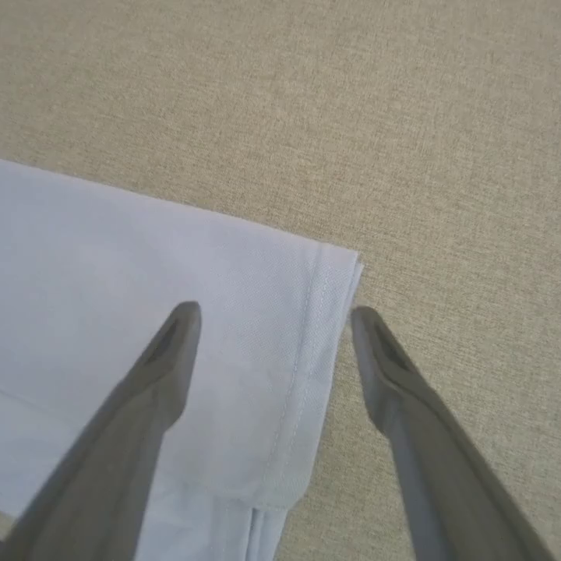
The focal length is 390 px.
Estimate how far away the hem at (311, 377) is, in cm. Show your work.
True span ≈ 12.2 cm
Endpoints: (275, 509), (347, 250)
Apparent span = sqrt((347 - 275)^2 + (509 - 250)^2) = 269 px
Distance = focal length * true span / apparent span = 390 * 12.2 / 269 = 17.7 cm
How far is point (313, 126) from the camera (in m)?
0.208
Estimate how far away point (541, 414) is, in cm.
16.9
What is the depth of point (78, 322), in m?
0.192
